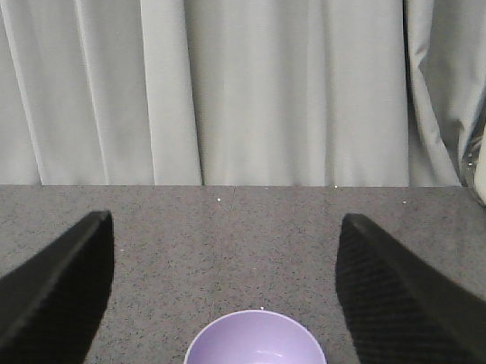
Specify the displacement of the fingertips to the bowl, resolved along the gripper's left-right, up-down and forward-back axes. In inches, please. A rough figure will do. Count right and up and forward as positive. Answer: +1, -12, +11
